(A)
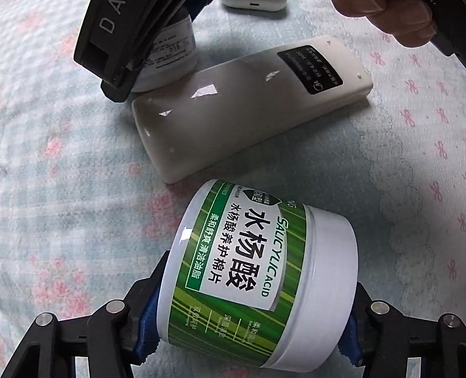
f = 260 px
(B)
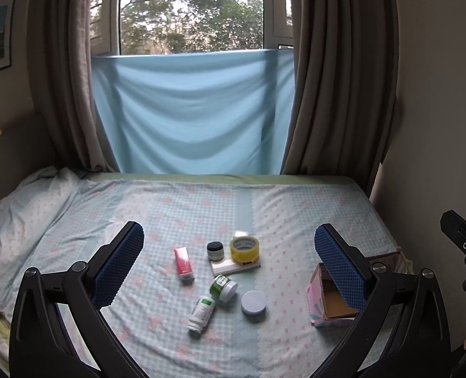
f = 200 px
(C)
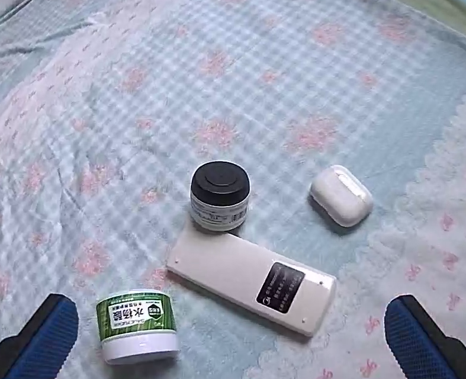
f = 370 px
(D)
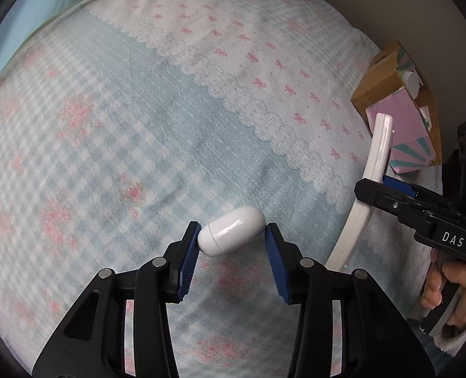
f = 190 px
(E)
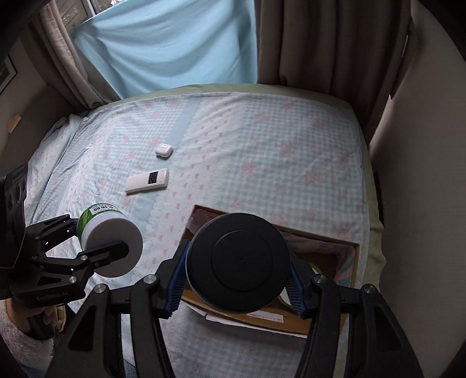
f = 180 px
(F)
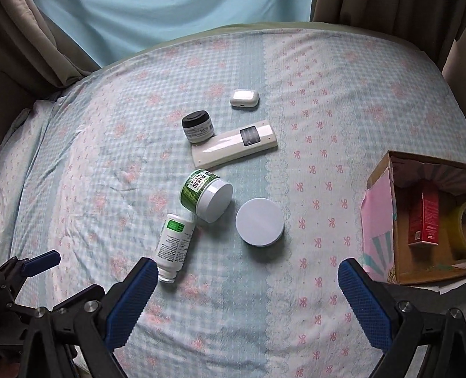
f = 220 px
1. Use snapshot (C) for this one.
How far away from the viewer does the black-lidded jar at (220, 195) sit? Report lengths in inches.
12 in
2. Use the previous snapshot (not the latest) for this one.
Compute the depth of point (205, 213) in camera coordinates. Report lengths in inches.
14 in
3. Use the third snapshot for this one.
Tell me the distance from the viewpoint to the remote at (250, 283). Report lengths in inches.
12 in
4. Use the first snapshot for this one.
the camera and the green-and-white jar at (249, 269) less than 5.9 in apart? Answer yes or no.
Yes
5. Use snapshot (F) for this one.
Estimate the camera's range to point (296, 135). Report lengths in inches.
15 in
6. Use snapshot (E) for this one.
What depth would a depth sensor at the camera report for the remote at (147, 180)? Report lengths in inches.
19 in
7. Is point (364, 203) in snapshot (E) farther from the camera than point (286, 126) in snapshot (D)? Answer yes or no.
Yes
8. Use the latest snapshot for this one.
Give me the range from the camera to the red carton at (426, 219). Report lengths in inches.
9 in
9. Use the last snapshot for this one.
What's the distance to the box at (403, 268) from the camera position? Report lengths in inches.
10 in
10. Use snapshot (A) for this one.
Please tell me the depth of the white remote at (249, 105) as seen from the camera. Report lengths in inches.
5 in
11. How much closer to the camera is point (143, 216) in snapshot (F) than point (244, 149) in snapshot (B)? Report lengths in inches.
32 in
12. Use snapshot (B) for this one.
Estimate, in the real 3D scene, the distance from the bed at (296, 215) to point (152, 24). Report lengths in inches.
49 in
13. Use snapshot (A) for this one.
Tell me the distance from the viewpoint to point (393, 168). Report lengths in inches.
6 in
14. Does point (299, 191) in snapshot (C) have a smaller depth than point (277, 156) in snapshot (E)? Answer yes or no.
Yes
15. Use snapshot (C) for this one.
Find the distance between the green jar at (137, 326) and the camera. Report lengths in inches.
11 in
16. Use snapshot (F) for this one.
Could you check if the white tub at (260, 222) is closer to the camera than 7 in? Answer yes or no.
No
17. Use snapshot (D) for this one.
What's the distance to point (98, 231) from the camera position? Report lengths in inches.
5 in
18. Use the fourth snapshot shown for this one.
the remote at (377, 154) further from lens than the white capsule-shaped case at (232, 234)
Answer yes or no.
Yes
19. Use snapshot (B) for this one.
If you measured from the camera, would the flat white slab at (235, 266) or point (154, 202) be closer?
The flat white slab at (235, 266)
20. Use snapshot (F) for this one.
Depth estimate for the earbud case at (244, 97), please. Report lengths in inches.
16 in
